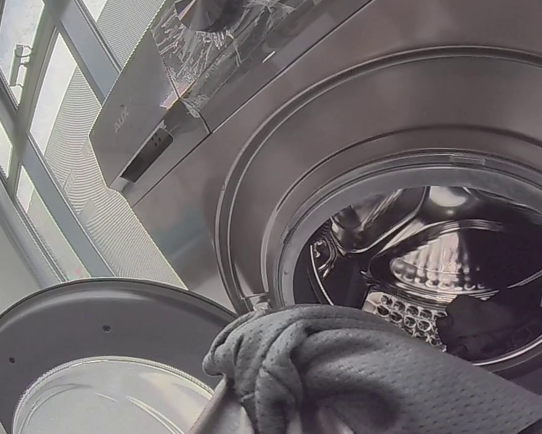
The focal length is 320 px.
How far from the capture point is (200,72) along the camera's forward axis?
0.775 feet

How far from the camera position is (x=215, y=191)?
0.312 meters

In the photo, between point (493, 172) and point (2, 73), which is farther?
point (2, 73)

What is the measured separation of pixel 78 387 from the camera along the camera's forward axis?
29.8cm

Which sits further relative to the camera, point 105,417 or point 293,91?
point 105,417

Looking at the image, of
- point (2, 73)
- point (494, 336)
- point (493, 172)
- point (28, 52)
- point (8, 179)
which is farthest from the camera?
point (8, 179)

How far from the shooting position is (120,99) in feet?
1.039

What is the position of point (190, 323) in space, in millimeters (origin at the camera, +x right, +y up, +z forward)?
(-88, -119, 341)

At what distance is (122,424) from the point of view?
0.287m

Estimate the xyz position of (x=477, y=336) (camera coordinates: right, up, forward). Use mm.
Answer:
(270, -160, 365)

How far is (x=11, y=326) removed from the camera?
0.287 m

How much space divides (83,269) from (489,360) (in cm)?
304.5

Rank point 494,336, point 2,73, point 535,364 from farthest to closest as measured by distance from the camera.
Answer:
point 2,73
point 494,336
point 535,364

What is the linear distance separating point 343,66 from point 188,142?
0.164 meters

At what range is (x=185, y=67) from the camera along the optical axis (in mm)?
243

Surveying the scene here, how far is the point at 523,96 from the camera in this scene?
0.149 meters

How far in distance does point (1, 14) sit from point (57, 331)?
9.306 feet

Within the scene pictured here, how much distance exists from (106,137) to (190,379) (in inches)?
12.08

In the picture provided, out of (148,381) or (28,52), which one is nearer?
(148,381)

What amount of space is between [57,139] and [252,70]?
235.3cm

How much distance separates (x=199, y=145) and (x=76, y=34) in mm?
1556

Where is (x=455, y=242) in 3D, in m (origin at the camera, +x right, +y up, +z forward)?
(0.322, -0.047, 0.512)

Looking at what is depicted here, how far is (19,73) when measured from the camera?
1.788 metres
